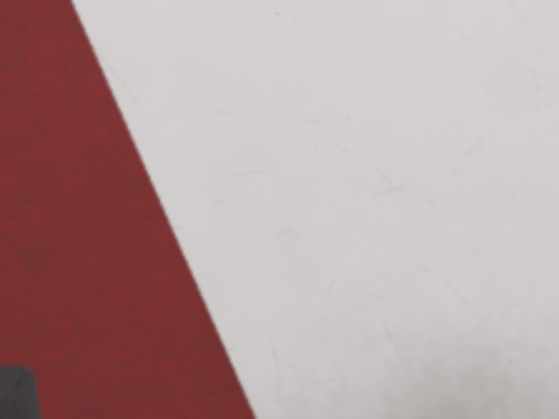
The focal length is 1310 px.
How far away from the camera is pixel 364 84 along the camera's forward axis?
0.423 metres

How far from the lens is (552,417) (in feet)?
1.593

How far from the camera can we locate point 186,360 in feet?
1.597

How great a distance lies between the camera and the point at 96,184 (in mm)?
452

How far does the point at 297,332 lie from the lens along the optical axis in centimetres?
47.5

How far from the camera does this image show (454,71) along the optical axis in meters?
0.417

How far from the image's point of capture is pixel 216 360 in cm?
48.6
